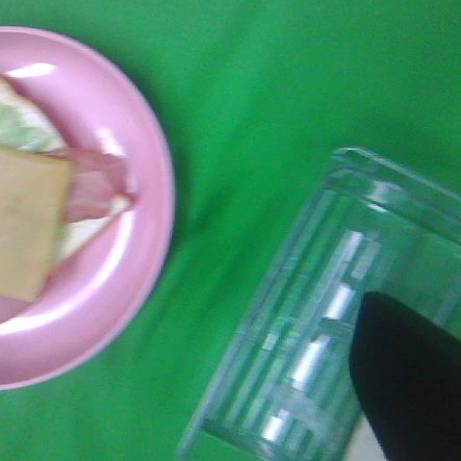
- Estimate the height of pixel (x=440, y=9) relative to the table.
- 0.0 in
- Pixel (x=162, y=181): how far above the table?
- 1.0 in
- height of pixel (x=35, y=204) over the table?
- 1.1 in
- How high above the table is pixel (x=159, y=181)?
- 0.9 in
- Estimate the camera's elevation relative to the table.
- 13.0 in
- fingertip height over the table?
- 8.2 in
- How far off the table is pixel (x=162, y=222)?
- 0.9 in
